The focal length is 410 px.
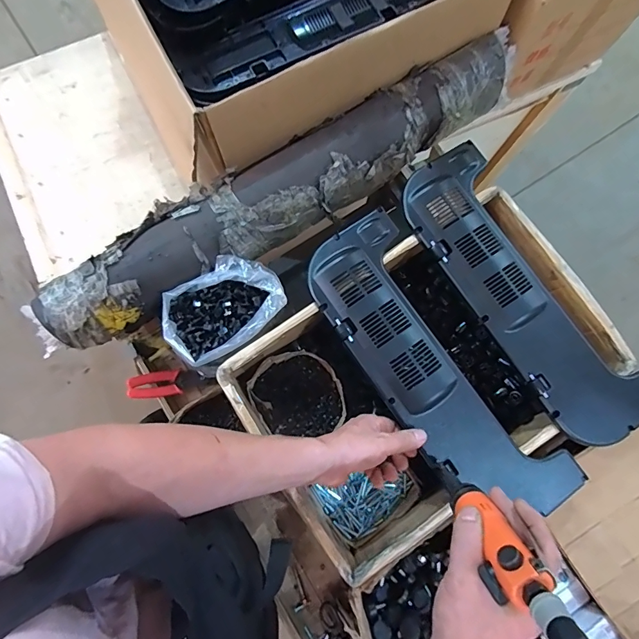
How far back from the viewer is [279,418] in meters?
0.672

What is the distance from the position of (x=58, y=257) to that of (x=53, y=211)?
107 millimetres

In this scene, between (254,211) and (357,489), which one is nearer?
(254,211)

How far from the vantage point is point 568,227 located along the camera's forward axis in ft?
4.946

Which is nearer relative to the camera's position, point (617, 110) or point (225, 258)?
point (225, 258)

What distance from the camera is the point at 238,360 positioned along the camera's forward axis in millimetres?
578

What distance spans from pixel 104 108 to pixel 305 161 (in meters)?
0.511

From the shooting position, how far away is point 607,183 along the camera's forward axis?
1.586m

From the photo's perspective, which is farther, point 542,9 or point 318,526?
point 542,9

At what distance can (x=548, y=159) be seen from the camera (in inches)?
61.61

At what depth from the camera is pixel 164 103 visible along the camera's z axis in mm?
1000

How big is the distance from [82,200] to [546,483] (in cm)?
93.6

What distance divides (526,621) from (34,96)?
45.06 inches

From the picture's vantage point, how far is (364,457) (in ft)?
1.606

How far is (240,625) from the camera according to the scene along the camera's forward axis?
0.403 m

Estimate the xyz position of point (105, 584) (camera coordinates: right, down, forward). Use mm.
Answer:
(-165, 204, 317)

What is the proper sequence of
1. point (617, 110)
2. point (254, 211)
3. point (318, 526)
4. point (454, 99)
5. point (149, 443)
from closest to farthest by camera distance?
point (149, 443)
point (318, 526)
point (254, 211)
point (454, 99)
point (617, 110)

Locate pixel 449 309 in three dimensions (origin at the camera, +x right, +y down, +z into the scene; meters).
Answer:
(0.228, -0.017, 0.719)

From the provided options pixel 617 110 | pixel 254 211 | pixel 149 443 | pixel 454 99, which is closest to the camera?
pixel 149 443

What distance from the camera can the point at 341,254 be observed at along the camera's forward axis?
59.4 centimetres

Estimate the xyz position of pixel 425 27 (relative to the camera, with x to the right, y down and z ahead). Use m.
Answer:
(0.153, -0.422, 0.593)

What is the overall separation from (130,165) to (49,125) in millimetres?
190

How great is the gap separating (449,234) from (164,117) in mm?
812
